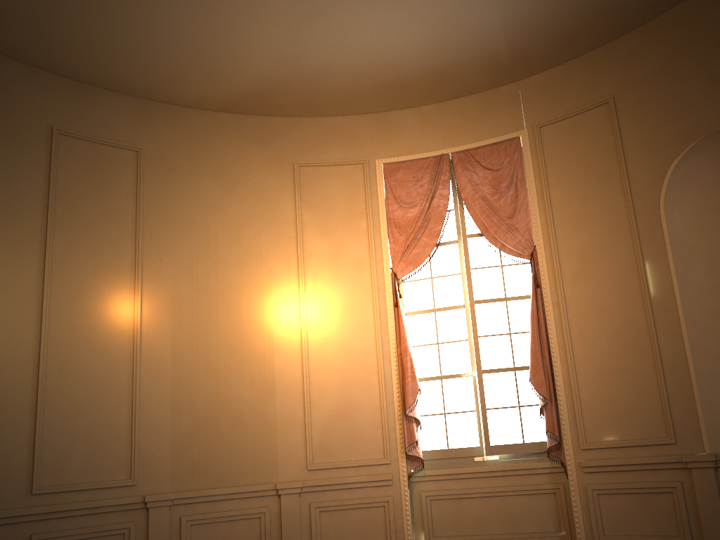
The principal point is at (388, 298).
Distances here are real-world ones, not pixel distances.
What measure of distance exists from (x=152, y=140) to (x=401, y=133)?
7.41 ft

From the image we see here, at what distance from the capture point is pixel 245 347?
5.36 metres

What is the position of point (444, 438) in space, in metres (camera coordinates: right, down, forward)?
(0.49, 1.23, 5.49)

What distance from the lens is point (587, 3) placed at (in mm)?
4758

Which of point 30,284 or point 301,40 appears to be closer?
point 30,284

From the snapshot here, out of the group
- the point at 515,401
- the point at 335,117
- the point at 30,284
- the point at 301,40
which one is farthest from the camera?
the point at 335,117

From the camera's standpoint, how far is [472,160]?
18.9 ft

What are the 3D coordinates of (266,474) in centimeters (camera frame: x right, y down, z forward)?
(-101, 145, 515)

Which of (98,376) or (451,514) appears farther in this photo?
(451,514)

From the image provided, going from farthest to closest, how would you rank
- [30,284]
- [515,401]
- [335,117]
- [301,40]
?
[335,117]
[515,401]
[301,40]
[30,284]

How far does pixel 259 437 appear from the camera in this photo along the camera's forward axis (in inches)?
205

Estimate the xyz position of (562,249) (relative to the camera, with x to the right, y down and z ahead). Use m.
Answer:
(1.45, -0.42, 5.23)

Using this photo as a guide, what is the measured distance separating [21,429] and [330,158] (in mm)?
3408

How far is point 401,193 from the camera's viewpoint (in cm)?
582

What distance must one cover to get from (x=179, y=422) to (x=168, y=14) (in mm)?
3098

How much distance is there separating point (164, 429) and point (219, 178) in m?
2.26

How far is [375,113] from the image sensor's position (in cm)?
605

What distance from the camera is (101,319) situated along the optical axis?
488 cm

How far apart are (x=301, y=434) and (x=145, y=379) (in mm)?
1345

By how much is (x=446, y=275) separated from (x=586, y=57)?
2234 mm

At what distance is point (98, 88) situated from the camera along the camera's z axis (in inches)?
209

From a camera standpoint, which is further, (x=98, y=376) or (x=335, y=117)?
(x=335, y=117)

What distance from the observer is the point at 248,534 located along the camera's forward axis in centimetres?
500
